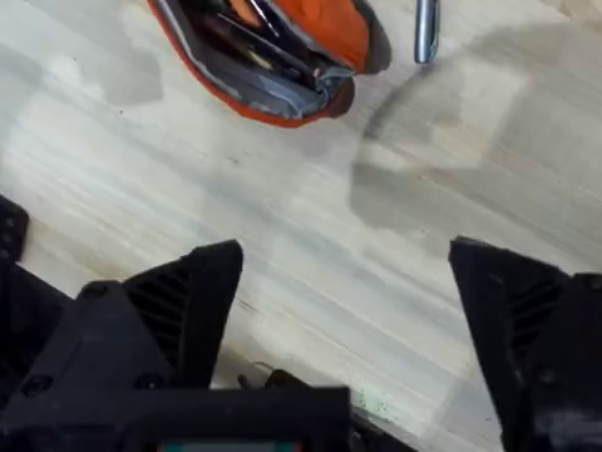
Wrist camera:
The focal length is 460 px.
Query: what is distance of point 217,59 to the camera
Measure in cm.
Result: 31.1 cm
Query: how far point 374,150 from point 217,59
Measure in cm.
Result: 13.2 cm
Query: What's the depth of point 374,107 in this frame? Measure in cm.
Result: 34.3 cm
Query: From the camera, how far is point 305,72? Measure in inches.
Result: 12.4 in
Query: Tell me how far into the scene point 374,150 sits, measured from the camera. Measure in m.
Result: 0.355 m
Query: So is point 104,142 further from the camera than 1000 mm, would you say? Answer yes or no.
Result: no
